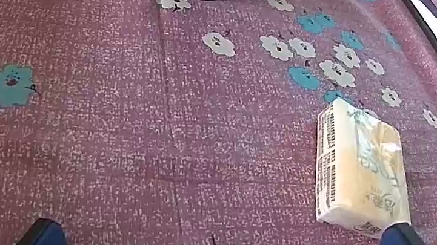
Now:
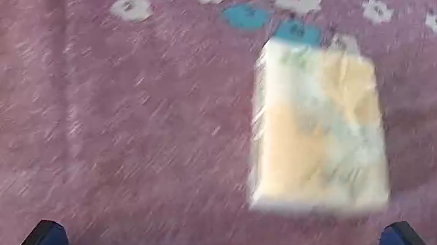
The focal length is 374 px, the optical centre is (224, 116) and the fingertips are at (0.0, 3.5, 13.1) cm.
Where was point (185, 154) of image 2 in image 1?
[268, 171]
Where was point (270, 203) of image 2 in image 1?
[339, 214]
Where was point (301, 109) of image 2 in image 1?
[360, 151]
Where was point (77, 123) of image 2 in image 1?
[180, 126]
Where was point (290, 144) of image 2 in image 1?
[355, 174]
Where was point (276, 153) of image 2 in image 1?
[346, 178]
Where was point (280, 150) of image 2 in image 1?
[348, 176]
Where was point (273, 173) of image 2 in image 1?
[343, 192]
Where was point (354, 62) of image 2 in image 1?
[387, 128]
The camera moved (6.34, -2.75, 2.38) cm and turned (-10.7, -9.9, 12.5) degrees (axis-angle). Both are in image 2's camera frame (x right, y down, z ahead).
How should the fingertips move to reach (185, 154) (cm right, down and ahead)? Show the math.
Match in image 1: (268, 171)
Lens distortion: small
Corrected for the turn = (268, 171) rotated by (10.7, 9.9, -12.5) degrees = (338, 84)
Disparity in x = 338 - 185 = 153 px
Pixels from centre = 338 - 224 = 114 px
Depth = (focal length * move right - pixels from centre * move ahead) / disparity = (374 * 6.34 - 114 * 2.38) / 153 = (2371.16 - 271.32) / 153 = 2099.84 / 153 = 13.7 cm
Right of the camera = (x - centre x) * depth / focal length = (185 - 224) * 13.7 / 374 = -1.4 cm
Down from the camera = (y - centre y) * depth / focal length = (154 - 116) * 13.7 / 374 = 1.4 cm
From the fingertips = (right, down, depth) - fingertips = (-1.4, 1.4, 13.7) - (0.0, 3.5, 13.1) = (-1.4, -2.1, 0.6) cm
Between the fingers? maybe
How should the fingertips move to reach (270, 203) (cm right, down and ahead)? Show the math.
Match in image 1: (339, 214)
Lens distortion: significant, but it mostly cancels in the depth
Corrected for the turn = (339, 214) rotated by (10.7, 9.9, -12.5) degrees = (422, 111)
Disparity in x = 422 - 270 = 152 px
Pixels from centre = 422 - 224 = 198 px
Depth = (focal length * move right - pixels from centre * move ahead) / disparity = (374 * 6.34 - 198 * 2.38) / 152 = (2371.16 - 471.24) / 152 = 1899.92 / 152 = 12.5 cm
Right of the camera = (x - centre x) * depth / focal length = (270 - 224) * 12.5 / 374 = 1.5 cm
Down from the camera = (y - centre y) * depth / focal length = (203 - 116) * 12.5 / 374 = 2.9 cm
From the fingertips = (right, down, depth) - fingertips = (1.5, 2.9, 12.5) - (0.0, 3.5, 13.1) = (1.5, -0.6, -0.6) cm
Between the fingers? yes
